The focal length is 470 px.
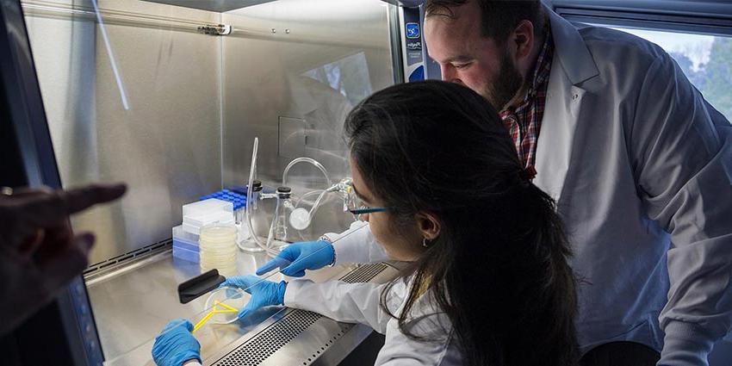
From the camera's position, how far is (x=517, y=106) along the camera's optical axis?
144 cm

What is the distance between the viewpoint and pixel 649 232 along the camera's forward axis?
1266mm

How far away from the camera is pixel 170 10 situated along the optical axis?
5.21ft

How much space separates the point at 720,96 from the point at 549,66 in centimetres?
144

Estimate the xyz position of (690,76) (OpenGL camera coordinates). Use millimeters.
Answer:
(1564, 515, -2244)

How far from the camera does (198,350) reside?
1.04 meters

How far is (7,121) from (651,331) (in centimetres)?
154

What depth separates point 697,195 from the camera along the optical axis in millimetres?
1068

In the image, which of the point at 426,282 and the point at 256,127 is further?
the point at 256,127

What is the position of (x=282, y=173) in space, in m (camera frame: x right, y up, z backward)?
(-0.33, 0.04, -1.85)

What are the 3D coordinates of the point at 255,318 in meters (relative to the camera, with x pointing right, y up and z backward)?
(-0.30, -0.37, -1.28)

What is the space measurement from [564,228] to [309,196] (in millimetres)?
1012

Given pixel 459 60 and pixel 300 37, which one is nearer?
pixel 459 60

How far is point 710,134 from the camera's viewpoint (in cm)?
110

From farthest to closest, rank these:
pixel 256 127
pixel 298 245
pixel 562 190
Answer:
pixel 256 127 > pixel 298 245 > pixel 562 190

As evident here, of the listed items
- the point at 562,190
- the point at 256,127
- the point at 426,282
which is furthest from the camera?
the point at 256,127

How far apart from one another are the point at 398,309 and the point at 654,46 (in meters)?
0.96

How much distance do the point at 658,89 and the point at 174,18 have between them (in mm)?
1492

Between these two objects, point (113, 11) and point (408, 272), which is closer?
point (408, 272)

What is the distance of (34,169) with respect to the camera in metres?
0.55

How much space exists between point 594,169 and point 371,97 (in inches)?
27.6

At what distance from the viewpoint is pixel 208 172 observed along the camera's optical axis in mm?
1847

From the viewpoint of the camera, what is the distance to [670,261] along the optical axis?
1131mm
